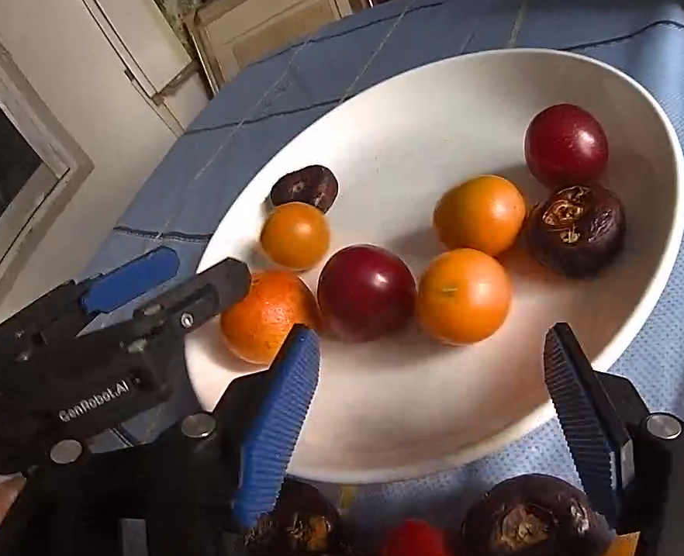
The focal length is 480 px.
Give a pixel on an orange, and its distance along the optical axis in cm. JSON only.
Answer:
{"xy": [462, 295], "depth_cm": 15.6}

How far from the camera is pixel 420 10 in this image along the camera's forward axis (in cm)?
46.2

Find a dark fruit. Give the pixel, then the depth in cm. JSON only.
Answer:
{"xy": [527, 529], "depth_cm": 11.9}

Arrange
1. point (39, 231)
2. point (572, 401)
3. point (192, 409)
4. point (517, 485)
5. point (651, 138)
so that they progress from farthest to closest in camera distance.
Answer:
point (39, 231)
point (192, 409)
point (651, 138)
point (517, 485)
point (572, 401)

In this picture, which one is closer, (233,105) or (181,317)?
(181,317)

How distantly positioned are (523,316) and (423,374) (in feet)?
0.15

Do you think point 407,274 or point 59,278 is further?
point 59,278

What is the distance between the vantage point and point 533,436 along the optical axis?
154mm

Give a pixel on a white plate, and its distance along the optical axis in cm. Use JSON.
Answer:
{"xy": [430, 95], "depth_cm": 28.6}

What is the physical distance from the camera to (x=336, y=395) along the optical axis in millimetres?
205

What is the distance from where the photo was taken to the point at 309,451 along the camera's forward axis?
0.565 feet

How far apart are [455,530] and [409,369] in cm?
6.9

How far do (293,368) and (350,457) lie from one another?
0.07m

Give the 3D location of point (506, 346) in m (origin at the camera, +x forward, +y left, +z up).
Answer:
(0.174, -0.061, -0.027)

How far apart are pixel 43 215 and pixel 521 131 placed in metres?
1.34

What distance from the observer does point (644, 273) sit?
130mm

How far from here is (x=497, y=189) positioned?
181 mm

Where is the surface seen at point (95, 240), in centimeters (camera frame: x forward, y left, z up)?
(124.6, 71.8, 8.2)

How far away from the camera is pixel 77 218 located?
3.958 ft

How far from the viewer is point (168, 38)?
135.2cm
